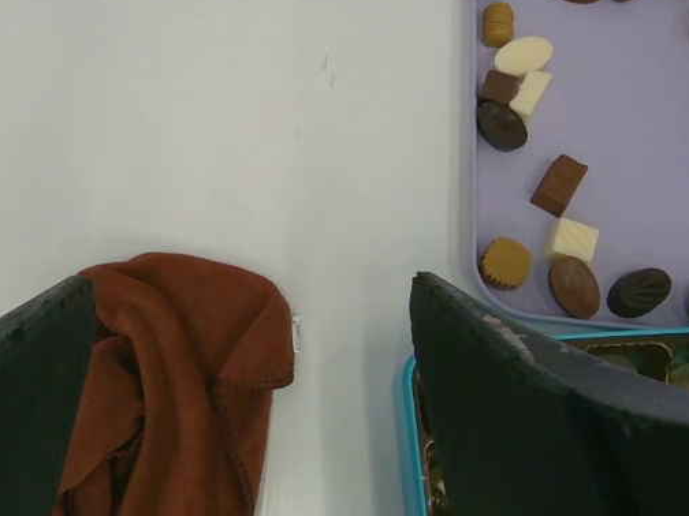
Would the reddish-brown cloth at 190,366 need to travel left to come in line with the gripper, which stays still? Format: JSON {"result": false}
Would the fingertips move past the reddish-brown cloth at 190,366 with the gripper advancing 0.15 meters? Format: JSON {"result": true}
